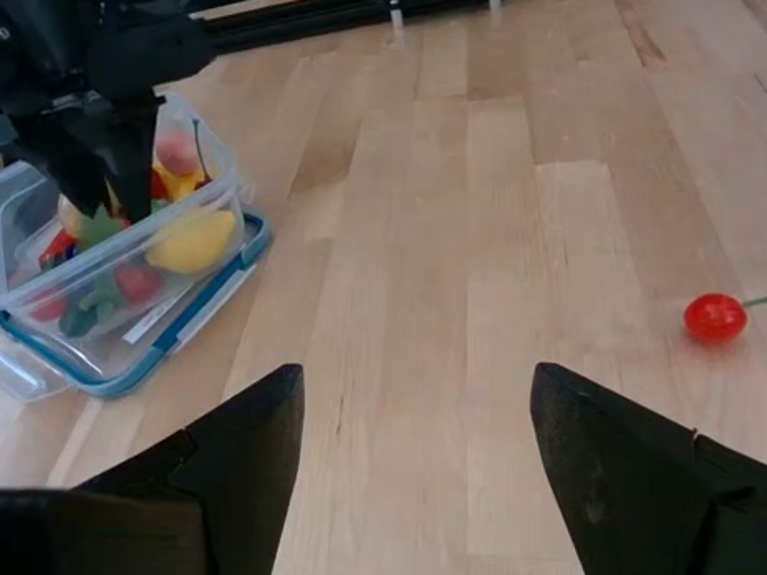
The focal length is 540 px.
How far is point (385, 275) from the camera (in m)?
0.34
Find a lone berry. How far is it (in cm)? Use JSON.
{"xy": [716, 318], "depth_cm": 24.7}
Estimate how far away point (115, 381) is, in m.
0.32
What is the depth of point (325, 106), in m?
0.51
